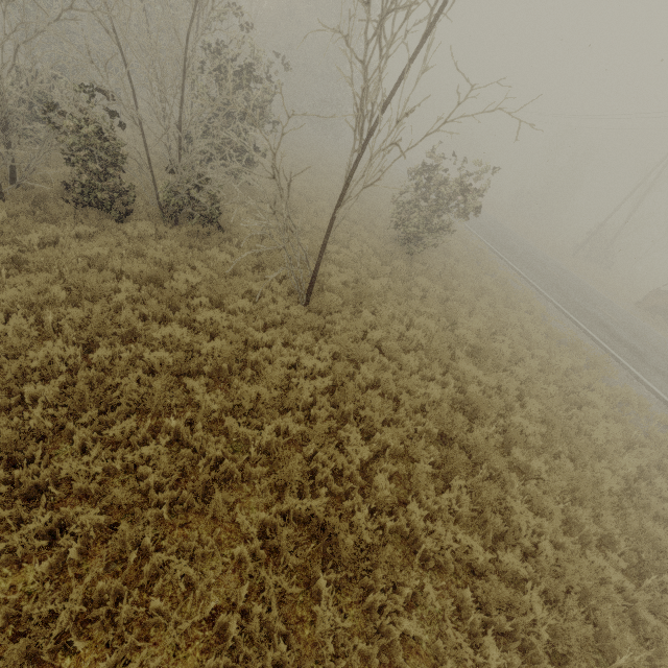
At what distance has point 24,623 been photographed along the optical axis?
348cm

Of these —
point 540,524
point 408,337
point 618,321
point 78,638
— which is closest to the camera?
point 78,638

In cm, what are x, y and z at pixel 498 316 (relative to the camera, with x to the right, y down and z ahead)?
(664, -70, 1350)

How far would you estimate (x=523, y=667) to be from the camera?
4379 mm

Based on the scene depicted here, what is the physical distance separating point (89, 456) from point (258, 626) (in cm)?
321

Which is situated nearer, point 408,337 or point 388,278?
point 408,337

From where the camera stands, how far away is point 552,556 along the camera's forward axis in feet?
18.3

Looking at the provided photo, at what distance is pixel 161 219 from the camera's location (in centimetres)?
1088

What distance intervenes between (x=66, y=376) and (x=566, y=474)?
32.6ft

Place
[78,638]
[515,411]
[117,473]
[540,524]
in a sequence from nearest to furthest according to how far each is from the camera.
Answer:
[78,638]
[117,473]
[540,524]
[515,411]

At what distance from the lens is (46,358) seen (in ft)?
17.9

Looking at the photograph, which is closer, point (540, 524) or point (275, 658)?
point (275, 658)

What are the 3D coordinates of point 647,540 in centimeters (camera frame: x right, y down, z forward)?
(620, 407, 660)

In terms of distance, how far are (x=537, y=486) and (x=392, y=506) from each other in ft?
10.5

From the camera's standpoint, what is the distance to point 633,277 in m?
31.6

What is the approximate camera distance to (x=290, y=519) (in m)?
5.02

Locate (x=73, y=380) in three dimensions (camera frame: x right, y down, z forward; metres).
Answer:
(-4.30, 0.77, 5.52)

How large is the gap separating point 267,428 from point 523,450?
241 inches

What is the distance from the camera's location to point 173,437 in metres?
5.50

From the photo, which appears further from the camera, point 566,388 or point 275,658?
point 566,388

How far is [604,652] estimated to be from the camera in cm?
504

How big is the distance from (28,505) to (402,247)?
15.7 meters
